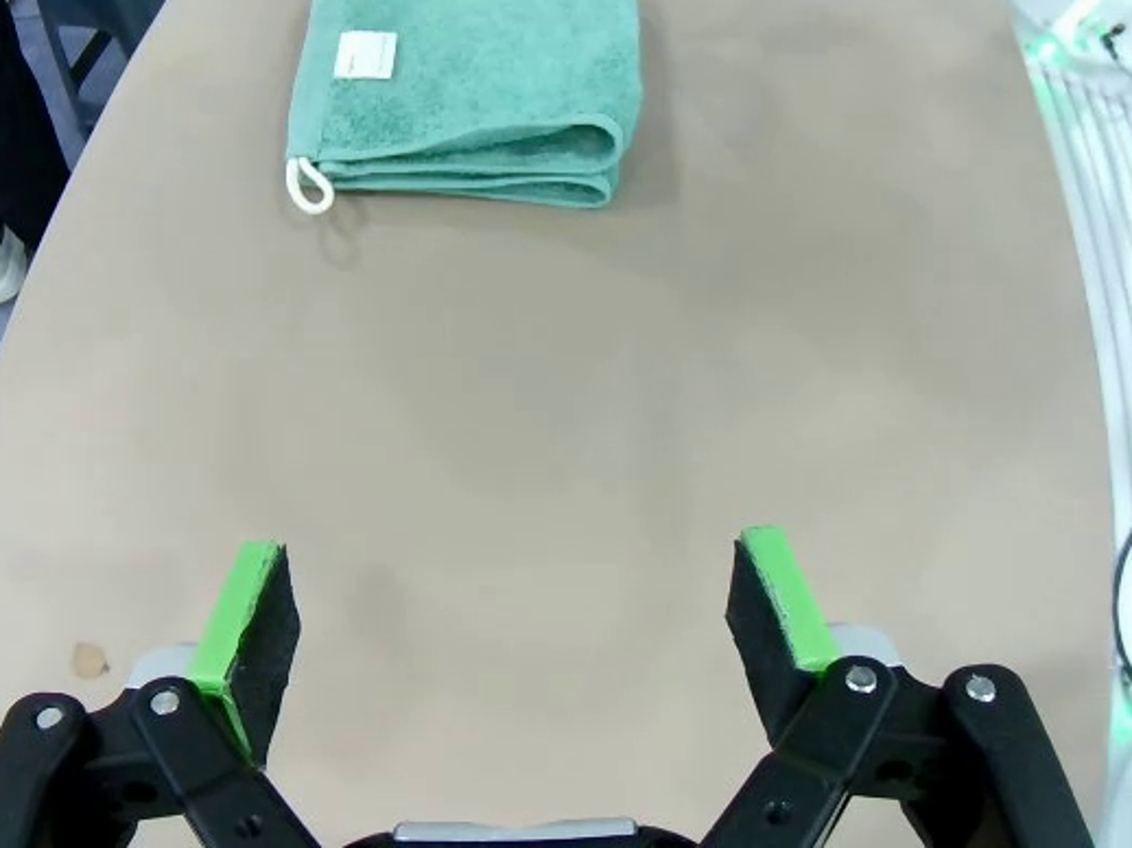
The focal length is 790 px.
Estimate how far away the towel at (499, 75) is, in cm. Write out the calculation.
Actual size ≈ 18.3 cm
Opposite edges: (298, 75), (639, 75)
Apparent size = 639 - 298 = 341 px
Depth = focal length × actual size / apparent size = 790 × 18.3 / 341 = 42.4 cm
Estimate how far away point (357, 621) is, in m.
0.313
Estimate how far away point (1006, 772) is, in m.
0.069
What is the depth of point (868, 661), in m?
0.093
